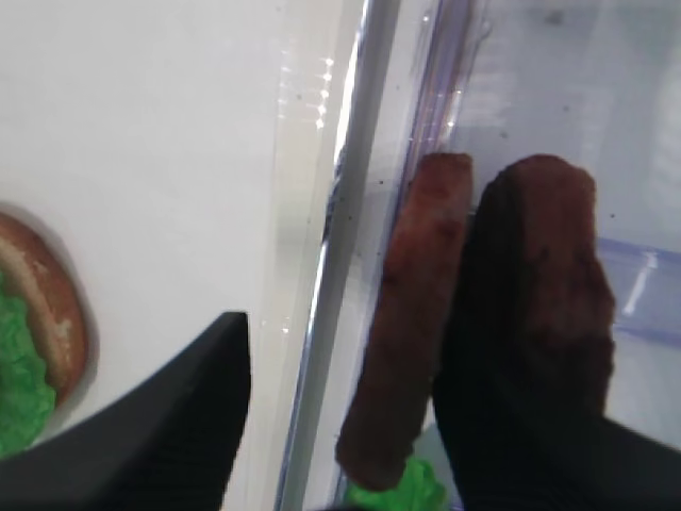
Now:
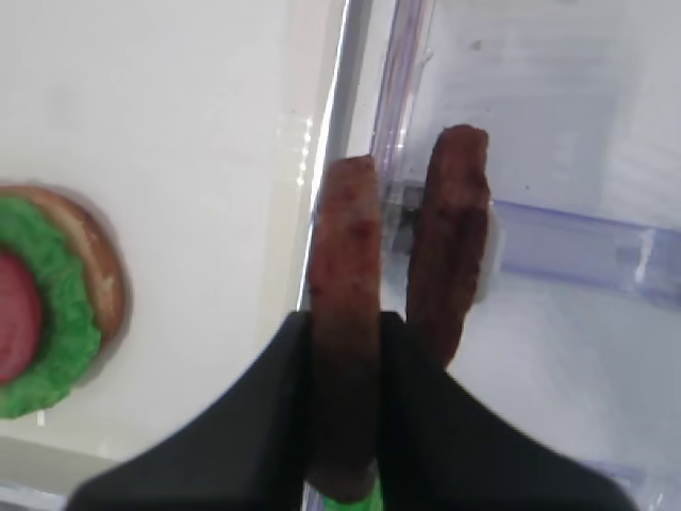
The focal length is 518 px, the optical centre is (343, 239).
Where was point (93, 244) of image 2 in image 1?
[40, 279]
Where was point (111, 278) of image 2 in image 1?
[67, 320]
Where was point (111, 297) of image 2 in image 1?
[68, 344]
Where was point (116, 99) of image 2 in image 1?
[60, 89]
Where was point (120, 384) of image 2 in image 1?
hidden
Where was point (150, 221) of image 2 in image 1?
[114, 247]
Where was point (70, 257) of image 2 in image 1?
[11, 298]
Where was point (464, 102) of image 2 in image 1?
[534, 97]
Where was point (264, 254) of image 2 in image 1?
[261, 291]
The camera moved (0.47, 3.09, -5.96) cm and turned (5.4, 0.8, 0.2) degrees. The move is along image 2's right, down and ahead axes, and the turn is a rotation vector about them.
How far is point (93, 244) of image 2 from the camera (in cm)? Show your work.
Match in image 1: (40, 279)
Lens distortion: small
Corrected for the turn = (40, 279) rotated by (-5.4, -0.8, -0.2) degrees = (27, 330)
Disparity in y = 330 - 244 = 86 px
Pixels from centre = 330 - 239 = 91 px
Depth = (focal length * move down - pixels from centre * move ahead) / disparity = (518 * 3.09 - 91 * (-5.96)) / 86 = (1600.62 - (-542.36)) / 86 = 2142.98 / 86 = 24.9 cm
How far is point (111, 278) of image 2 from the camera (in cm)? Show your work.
Match in image 1: (67, 320)
Lens distortion: small
Corrected for the turn = (67, 320) rotated by (-5.4, -0.8, -0.2) degrees = (52, 373)
Disparity in y = 373 - 278 = 95 px
Pixels from centre = 373 - 239 = 134 px
Depth = (focal length * move down - pixels from centre * move ahead) / disparity = (518 * 3.09 - 134 * (-5.96)) / 95 = (1600.62 - (-798.64)) / 95 = 2399.26 / 95 = 25.3 cm
